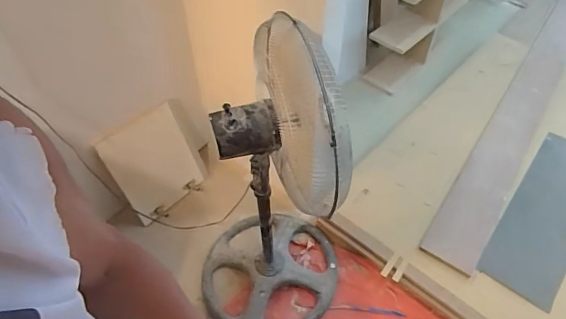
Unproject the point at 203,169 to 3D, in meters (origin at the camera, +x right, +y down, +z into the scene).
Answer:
(-0.323, 0.042, 1.775)

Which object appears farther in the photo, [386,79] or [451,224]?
[386,79]

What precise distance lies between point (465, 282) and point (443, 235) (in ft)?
0.572

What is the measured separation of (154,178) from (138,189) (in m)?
0.073

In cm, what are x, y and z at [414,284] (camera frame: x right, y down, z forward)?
(45.5, 43.2, 141.9)

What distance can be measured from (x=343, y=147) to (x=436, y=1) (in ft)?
3.524

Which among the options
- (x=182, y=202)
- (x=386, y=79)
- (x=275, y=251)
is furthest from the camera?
(x=386, y=79)

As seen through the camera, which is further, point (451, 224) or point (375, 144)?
point (375, 144)

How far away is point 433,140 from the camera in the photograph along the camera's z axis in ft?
5.665

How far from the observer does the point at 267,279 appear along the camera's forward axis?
1422mm

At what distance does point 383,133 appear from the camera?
183.8cm

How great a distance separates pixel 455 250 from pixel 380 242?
0.259 meters

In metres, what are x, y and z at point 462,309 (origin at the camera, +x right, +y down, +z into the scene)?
(0.599, 0.500, 1.355)

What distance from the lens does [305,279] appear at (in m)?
1.452

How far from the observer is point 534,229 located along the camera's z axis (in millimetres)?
1498

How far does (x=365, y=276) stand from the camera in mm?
1480

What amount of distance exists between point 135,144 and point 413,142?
42.42 inches

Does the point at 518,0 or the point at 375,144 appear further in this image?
the point at 518,0

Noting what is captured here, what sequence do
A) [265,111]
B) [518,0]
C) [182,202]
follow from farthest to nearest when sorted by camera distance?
[518,0], [182,202], [265,111]

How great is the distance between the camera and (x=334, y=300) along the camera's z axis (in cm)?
143.3

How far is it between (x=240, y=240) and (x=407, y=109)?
980 mm

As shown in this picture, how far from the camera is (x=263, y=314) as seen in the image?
138.6 cm

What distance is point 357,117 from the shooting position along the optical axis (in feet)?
6.166
